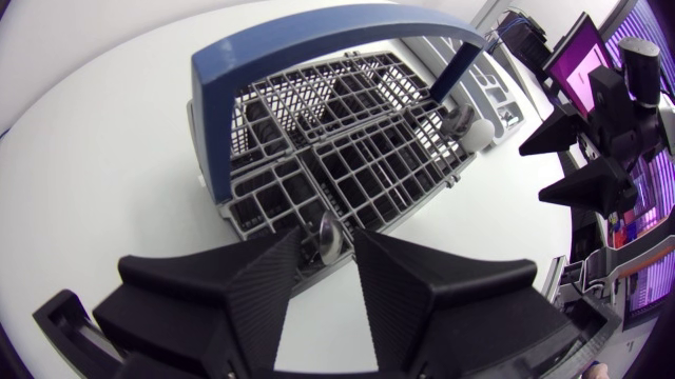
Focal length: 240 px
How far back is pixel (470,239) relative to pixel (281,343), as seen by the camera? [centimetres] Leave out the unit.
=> 13.0
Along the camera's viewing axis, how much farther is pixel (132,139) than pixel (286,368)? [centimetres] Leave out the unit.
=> 9.4
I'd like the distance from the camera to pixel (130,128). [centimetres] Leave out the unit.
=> 28.1
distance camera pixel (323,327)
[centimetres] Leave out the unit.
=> 24.2
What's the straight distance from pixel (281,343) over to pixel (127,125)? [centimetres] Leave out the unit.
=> 38.6
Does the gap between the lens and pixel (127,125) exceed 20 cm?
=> Yes
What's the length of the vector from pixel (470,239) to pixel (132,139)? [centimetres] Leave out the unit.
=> 57.3
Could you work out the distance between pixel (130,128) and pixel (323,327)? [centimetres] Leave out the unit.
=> 40.3
